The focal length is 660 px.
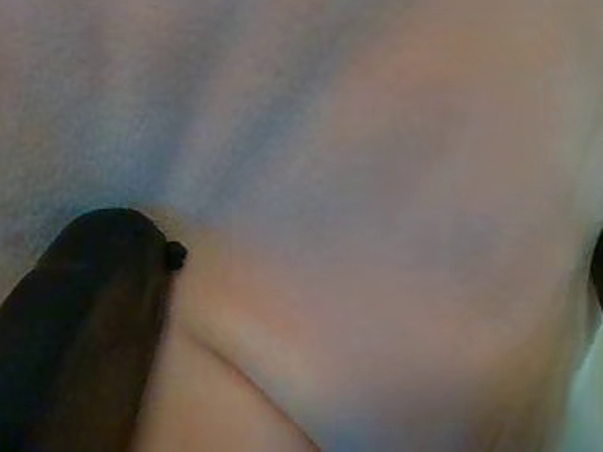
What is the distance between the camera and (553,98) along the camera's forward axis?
9.0 centimetres

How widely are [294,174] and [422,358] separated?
3.1cm

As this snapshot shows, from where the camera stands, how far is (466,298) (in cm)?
9.0

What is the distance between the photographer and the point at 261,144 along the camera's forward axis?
3.60 inches

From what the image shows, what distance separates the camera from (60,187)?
92mm

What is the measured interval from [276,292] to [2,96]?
1.75 inches

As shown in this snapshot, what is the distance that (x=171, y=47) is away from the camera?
0.284 ft

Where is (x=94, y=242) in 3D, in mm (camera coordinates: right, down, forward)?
(-26, 2, 84)

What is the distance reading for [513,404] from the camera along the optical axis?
93 millimetres

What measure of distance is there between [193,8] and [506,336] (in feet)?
0.202

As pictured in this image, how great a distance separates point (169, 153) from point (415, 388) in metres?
0.047

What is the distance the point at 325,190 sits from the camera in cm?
9.1

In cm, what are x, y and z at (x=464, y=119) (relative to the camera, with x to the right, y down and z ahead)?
(2.2, -1.5, 8.8)

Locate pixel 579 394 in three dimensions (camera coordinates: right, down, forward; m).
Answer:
(0.042, 0.025, 0.099)

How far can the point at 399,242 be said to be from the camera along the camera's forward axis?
0.090m

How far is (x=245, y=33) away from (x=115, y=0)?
17 mm

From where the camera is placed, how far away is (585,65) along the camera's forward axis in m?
0.092
